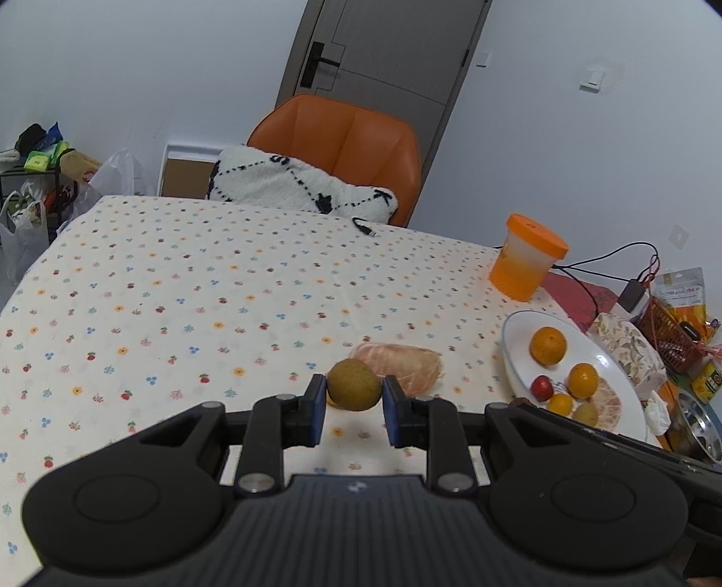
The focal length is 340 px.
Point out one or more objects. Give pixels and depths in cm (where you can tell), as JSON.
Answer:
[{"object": "orange-lidded cup", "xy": [526, 265], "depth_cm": 43.9}, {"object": "patterned box", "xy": [627, 347], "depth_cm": 36.5}, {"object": "white plate", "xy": [515, 359]}, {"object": "round brown-green fruit", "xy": [353, 385], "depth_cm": 14.4}, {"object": "orange chair", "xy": [342, 135], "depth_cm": 87.0}]

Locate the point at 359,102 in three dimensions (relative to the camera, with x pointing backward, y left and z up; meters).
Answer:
(-1.458, 0.003, 0.921)

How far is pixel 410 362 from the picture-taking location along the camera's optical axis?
0.797 ft

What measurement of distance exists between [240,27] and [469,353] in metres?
1.59

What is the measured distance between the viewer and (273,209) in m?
0.46

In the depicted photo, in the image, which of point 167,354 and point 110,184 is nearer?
point 167,354

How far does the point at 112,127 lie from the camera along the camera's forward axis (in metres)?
1.14

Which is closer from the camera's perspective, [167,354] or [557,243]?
[167,354]

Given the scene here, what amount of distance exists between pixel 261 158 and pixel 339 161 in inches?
9.13

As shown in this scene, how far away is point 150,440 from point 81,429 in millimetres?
135

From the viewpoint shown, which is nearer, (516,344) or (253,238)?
(516,344)

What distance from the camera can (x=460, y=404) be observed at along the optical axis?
25.9cm

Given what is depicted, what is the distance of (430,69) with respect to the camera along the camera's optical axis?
1.43 metres

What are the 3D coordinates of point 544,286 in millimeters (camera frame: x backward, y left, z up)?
(-551, -330, 15)

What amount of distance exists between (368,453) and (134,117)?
5.570 ft

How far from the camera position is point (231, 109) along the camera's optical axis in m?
1.32

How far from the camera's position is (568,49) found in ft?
2.83

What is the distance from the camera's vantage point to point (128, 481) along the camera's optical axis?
4.9 cm
